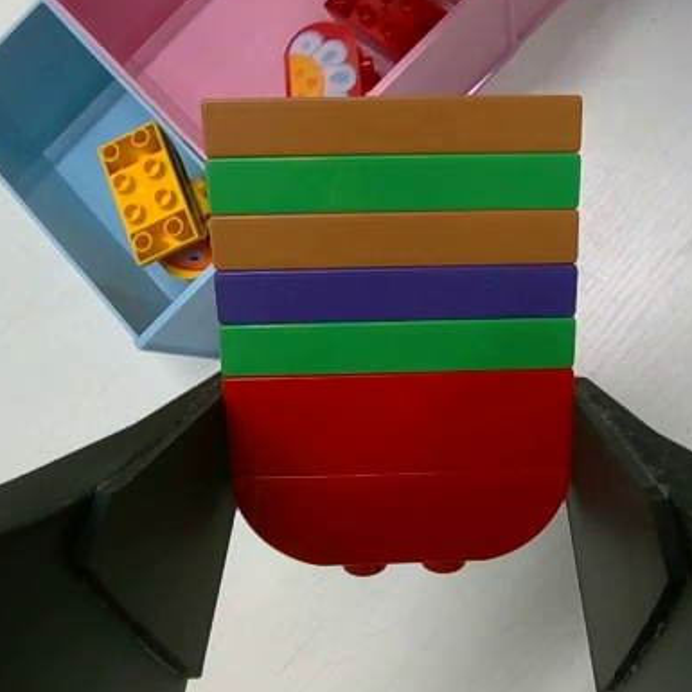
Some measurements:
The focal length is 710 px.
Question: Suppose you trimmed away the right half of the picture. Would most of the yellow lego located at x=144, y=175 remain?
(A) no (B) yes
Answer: B

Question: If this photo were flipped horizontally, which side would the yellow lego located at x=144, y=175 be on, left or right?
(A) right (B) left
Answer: A

